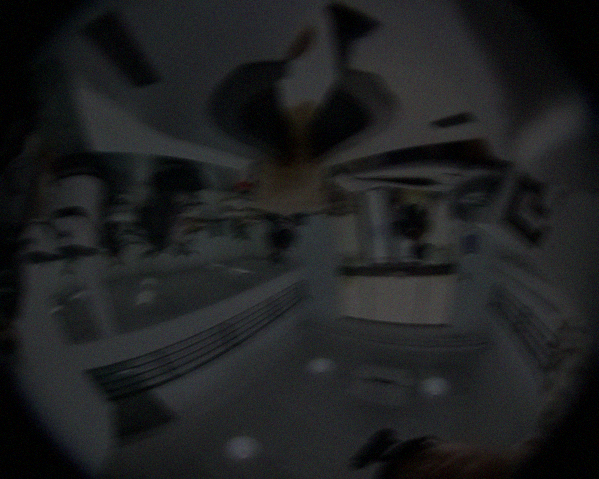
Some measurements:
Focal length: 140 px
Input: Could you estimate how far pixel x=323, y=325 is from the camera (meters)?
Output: 4.77 metres.
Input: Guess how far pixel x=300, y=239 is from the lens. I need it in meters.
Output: Close to 4.89 metres.
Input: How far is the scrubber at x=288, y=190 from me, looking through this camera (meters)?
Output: About 0.10 metres.
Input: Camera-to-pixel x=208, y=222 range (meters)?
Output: Somewhere near 5.88 metres.
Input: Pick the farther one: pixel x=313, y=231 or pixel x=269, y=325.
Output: I think pixel x=313, y=231.
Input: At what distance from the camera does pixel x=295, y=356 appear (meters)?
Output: 3.95 metres, roughly.
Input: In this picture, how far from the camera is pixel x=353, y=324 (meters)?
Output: I'd estimate 4.22 metres.
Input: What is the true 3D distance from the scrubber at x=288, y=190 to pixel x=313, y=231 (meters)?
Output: My estimate is 4.53 metres.
